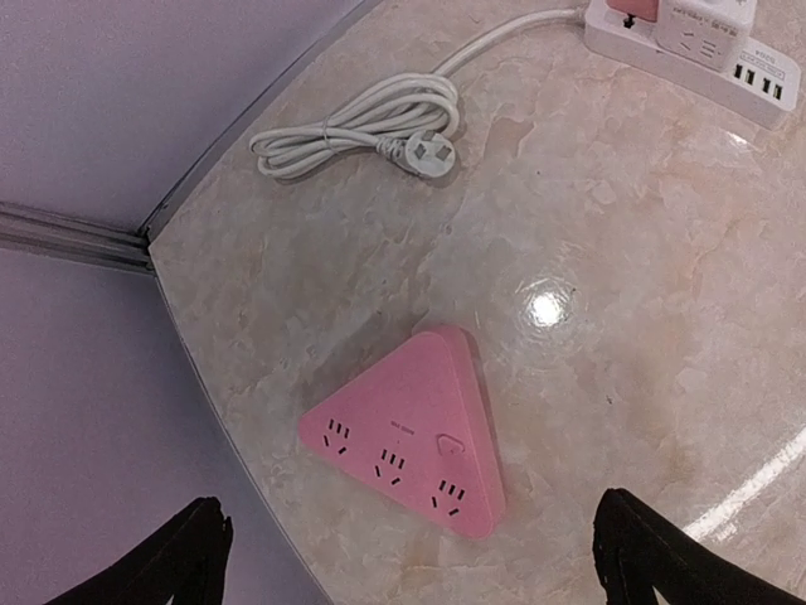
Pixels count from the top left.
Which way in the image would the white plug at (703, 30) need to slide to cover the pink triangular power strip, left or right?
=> left
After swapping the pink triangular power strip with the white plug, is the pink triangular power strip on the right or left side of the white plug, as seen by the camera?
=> right
